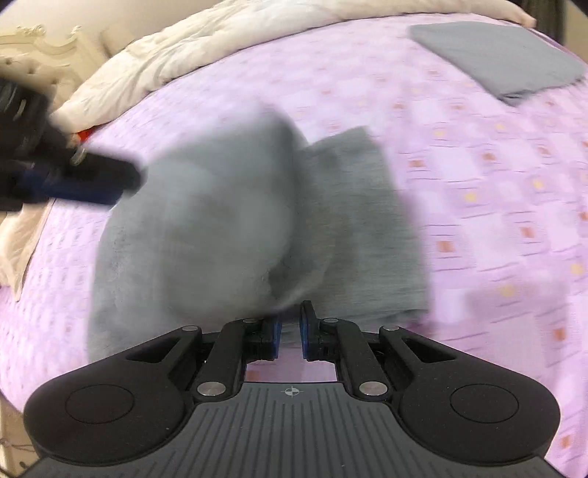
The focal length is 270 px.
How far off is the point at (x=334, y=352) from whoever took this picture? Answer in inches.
3.4 inches.
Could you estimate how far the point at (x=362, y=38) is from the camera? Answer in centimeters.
Approximately 35.5 centimeters.
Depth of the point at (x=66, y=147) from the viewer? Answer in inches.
I'd estimate 3.1 inches.
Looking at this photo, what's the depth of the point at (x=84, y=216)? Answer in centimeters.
38.1 centimeters or so.
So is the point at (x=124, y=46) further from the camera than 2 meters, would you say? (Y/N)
N.
